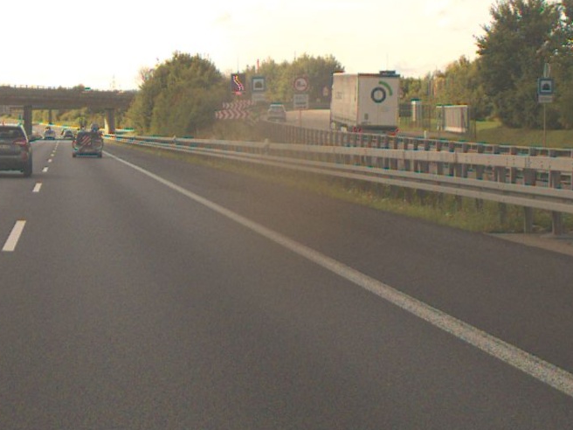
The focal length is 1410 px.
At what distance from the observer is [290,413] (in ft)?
25.8

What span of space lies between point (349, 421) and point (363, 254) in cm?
1047

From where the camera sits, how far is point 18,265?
52.3 feet

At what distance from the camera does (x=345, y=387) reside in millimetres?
8776

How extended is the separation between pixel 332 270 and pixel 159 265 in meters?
2.01

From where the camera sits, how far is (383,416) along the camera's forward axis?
7859mm

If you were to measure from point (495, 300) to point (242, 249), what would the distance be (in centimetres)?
579

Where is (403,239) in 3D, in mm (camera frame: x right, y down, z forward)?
(1662, 328, 20801)

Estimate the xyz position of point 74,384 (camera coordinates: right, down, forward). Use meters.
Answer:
(-1.29, 0.98, 8.56)

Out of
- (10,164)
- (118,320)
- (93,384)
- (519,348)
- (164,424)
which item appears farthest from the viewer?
(10,164)

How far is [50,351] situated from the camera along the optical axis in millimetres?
9973

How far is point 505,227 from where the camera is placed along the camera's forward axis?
946 inches

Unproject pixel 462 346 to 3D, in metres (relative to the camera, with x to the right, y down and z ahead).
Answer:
(1.27, 0.90, 10.56)

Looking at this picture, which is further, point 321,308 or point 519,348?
point 321,308

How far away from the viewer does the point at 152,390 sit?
336 inches

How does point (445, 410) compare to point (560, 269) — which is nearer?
point (445, 410)

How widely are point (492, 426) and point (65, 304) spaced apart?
5.63m

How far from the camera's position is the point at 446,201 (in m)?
26.3

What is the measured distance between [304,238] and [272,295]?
698cm

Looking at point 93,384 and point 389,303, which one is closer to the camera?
point 93,384

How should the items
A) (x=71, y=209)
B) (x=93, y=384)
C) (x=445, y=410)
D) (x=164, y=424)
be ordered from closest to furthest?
(x=164, y=424), (x=445, y=410), (x=93, y=384), (x=71, y=209)

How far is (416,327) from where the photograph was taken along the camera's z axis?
1165 cm

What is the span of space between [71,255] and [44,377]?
870cm
